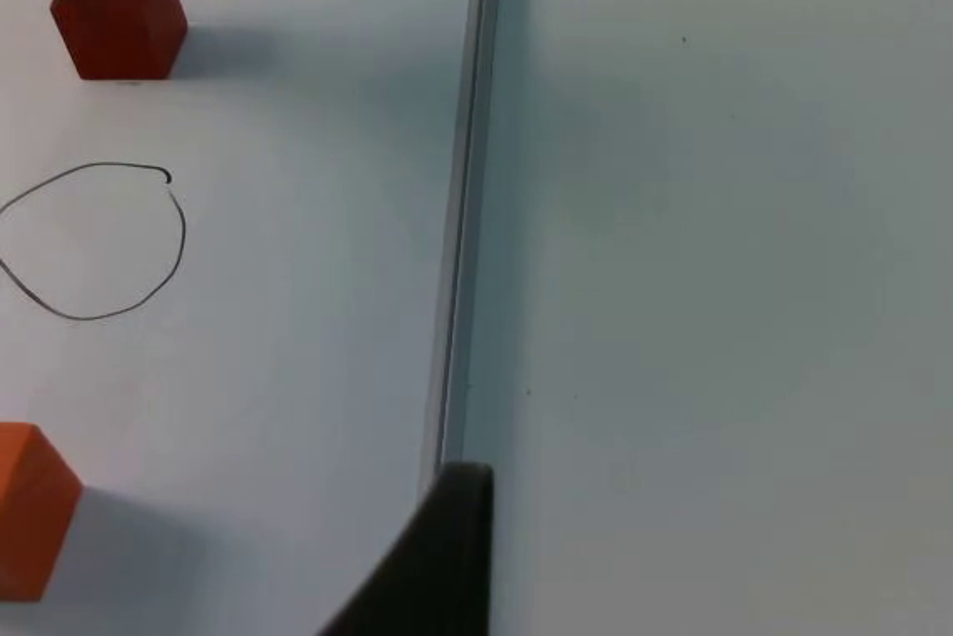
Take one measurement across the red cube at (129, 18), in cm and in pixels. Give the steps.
True size ≈ 7.1 cm
Endpoints: (54, 18), (186, 18)
Size in the image = 186 − 54 = 132 px
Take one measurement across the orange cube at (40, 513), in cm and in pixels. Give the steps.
True size ≈ 6.4 cm
Endpoints: (40, 431), (40, 596)
Size in the image = 596 − 431 = 165 px
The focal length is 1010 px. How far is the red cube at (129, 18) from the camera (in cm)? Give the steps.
Depth = focal length × true size ÷ size in the image = 1010 × 7.1 ÷ 132 = 54.3 cm
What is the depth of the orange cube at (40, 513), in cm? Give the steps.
Depth = focal length × true size ÷ size in the image = 1010 × 6.4 ÷ 165 = 39.2 cm
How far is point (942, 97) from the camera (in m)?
0.553
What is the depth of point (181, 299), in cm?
47.8
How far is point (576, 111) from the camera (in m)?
0.560
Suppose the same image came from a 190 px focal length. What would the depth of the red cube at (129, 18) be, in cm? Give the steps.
Depth = focal length × true size ÷ size in the image = 190 × 7.1 ÷ 132 = 10.2 cm
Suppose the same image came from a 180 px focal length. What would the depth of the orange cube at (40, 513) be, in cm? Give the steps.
Depth = focal length × true size ÷ size in the image = 180 × 6.4 ÷ 165 = 7.0 cm
